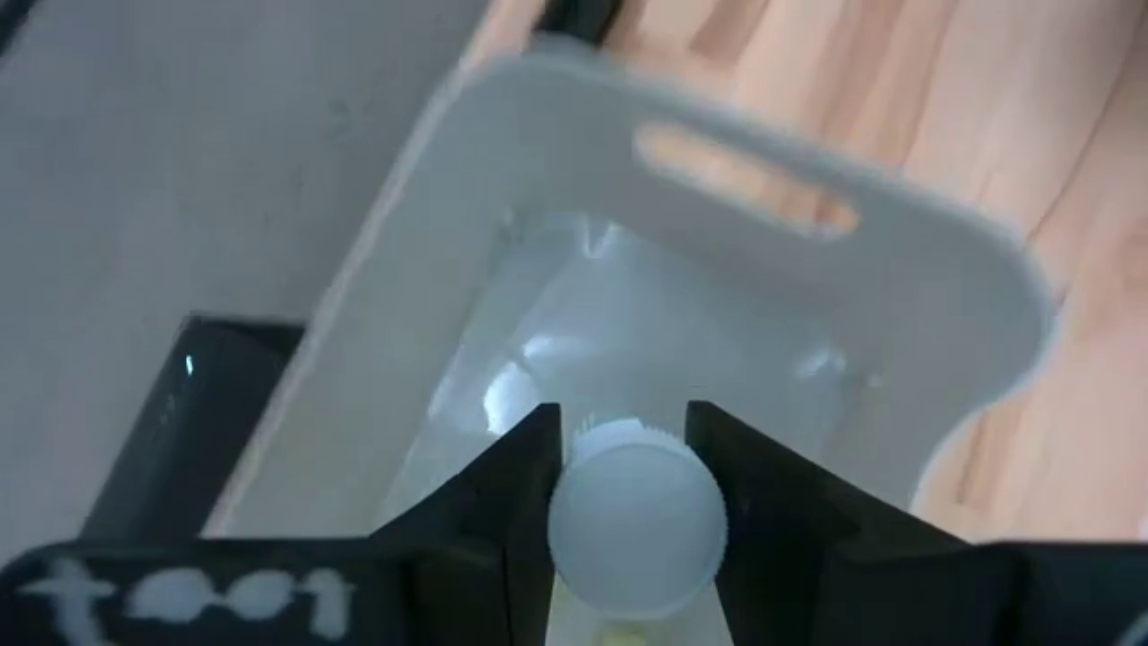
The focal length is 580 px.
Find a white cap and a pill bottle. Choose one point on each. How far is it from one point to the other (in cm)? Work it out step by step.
White cap: pixel (632, 485), depth: about 8.0 cm
Pill bottle: pixel (632, 521), depth: about 8.0 cm
Offset in the image plane: about 0.5 cm
Depth offset = 8.0 - 8.0 = 0.0 cm
Distance = sqrt(offset in the image plane^2 + depth offset^2) = sqrt(0.5^2 + 0.0^2) = 0.5 cm
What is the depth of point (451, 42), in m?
1.10
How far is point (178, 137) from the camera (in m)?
1.09
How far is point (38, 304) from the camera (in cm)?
105.9
